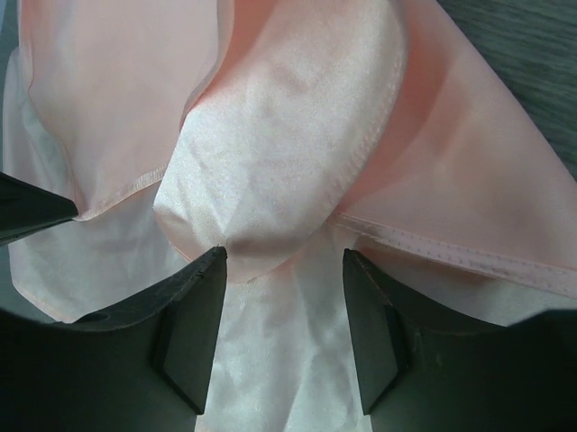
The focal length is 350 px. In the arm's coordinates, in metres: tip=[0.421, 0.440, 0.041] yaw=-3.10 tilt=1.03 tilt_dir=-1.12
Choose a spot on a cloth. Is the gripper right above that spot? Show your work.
Cloth: at (291, 171)
Spot straight below the gripper: (283, 258)
Offset right in the picture ≈ 0.011 m
Offset up in the picture ≈ 0.035 m
Picture right, in the arm's axes = (cos(yaw), sin(yaw)) = (cos(-3.10), sin(-3.10)) = (-0.999, -0.042)
Picture up, in the arm's axes = (-sin(yaw), cos(yaw)) = (0.042, -0.999)
Move = offset right × picture right + offset up × picture up = 0.011 × (-0.999, -0.042) + 0.035 × (0.042, -0.999) = (-0.010, -0.035) m
New position = tip + move = (0.421, 0.440) + (-0.010, -0.035) = (0.411, 0.405) m
Length of the move = √((-0.010)² + (-0.035)²) = 0.036 m
Lined up (within 0.02 m)? 0.036 ≥ 0.02, so no
